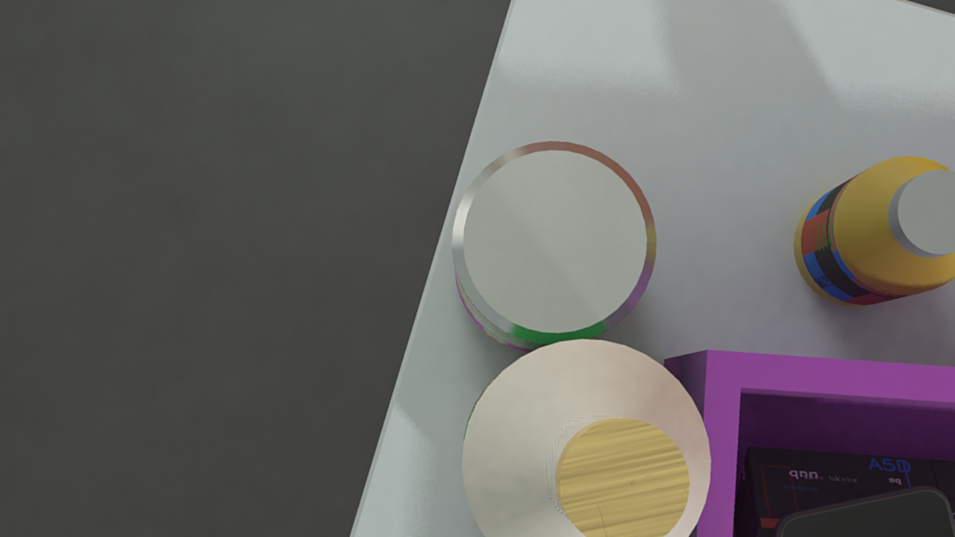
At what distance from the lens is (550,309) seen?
1.794 feet

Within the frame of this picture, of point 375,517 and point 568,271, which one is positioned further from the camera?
point 375,517

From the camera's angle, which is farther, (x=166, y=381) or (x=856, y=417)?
(x=166, y=381)

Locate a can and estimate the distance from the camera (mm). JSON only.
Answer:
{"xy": [552, 245], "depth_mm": 549}

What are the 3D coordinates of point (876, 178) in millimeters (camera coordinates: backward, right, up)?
(-569, 148, 33)

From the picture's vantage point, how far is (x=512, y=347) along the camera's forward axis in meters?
0.646

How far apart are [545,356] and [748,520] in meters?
0.186

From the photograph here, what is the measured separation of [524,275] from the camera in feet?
1.797

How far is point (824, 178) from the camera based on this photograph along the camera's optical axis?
66.3cm

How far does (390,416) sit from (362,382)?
0.627 metres

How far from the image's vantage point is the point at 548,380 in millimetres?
446

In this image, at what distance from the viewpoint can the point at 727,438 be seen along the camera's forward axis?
1.749 ft

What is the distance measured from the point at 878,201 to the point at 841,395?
73mm

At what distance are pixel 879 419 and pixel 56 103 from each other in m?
0.857

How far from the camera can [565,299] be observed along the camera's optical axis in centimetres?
54.7

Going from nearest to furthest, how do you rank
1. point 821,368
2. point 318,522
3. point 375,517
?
point 821,368 → point 375,517 → point 318,522

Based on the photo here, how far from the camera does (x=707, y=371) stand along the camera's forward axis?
0.535m

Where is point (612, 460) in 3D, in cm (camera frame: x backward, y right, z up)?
(-35.2, 3.1, -4.4)
